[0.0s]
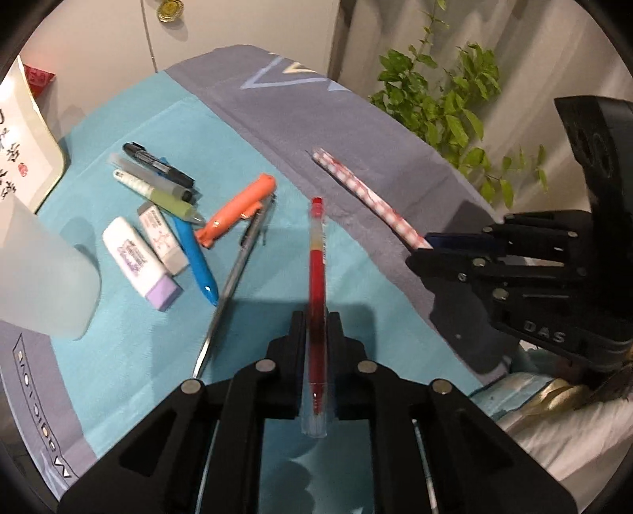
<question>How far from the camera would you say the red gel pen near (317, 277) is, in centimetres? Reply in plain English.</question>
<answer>The red gel pen near (317, 277) lies at roughly 13.6 cm from the camera.</answer>
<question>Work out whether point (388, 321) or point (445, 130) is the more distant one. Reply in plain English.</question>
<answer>When point (388, 321) and point (445, 130) are compared by camera distance, the farther is point (445, 130).</answer>
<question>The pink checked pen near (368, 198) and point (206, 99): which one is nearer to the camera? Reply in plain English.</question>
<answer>Between the pink checked pen near (368, 198) and point (206, 99), the one more in the foreground is the pink checked pen near (368, 198).</answer>
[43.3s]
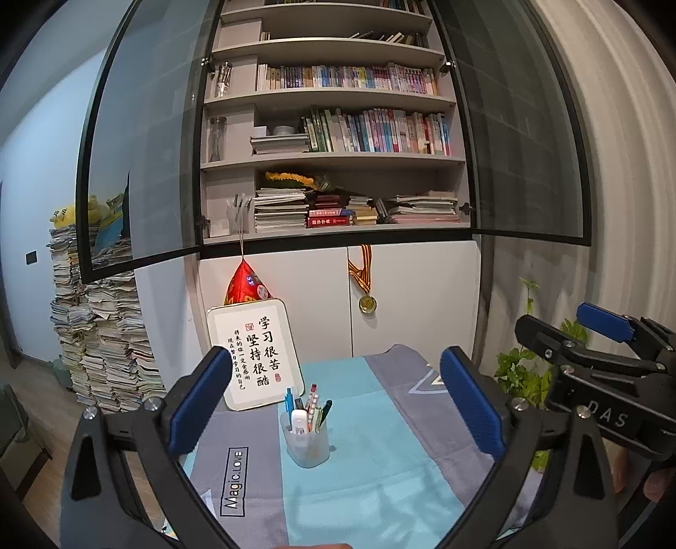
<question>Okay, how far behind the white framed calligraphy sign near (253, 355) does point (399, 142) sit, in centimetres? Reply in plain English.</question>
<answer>With the white framed calligraphy sign near (253, 355) set to zero depth, point (399, 142) sits at 41.0 cm.</answer>
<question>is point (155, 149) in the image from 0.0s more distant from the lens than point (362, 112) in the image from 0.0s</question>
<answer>No</answer>
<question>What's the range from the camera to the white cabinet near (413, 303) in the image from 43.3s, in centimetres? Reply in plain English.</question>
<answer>The white cabinet near (413, 303) in the image from 43.3s lies at roughly 92.9 cm from the camera.</answer>
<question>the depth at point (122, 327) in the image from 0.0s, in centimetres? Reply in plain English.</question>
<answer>Looking through the camera, point (122, 327) in the image from 0.0s is about 11.7 cm away.</answer>
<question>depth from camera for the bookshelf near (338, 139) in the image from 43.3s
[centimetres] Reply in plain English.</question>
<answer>The bookshelf near (338, 139) in the image from 43.3s is at a depth of 93.5 cm.</answer>
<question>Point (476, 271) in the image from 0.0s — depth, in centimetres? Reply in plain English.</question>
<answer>From the lens, point (476, 271) in the image from 0.0s is about 10.6 cm away.</answer>
